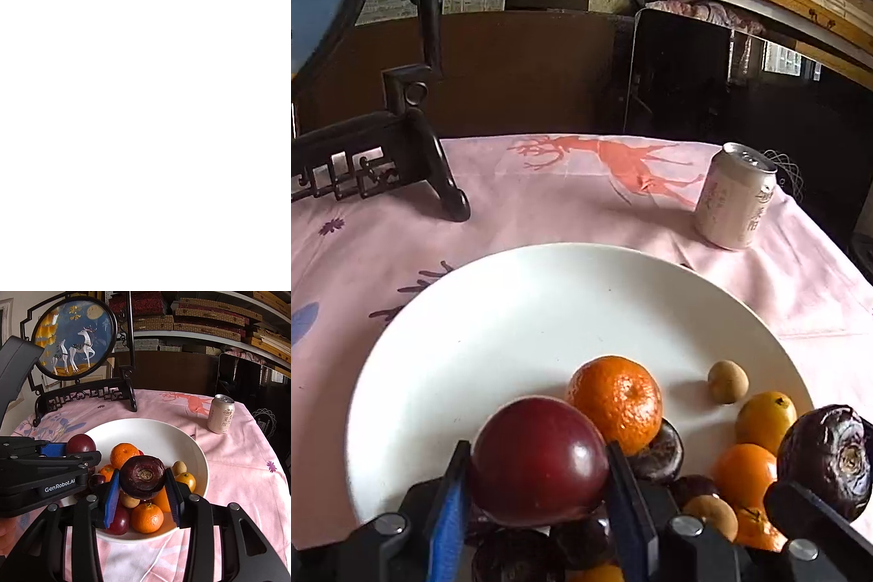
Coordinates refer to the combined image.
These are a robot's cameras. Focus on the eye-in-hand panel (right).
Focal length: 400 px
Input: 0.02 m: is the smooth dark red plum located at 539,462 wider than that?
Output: yes
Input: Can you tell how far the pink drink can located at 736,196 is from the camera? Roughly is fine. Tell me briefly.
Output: Around 0.30 m.
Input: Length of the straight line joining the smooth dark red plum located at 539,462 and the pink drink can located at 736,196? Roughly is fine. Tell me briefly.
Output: About 0.31 m apart.
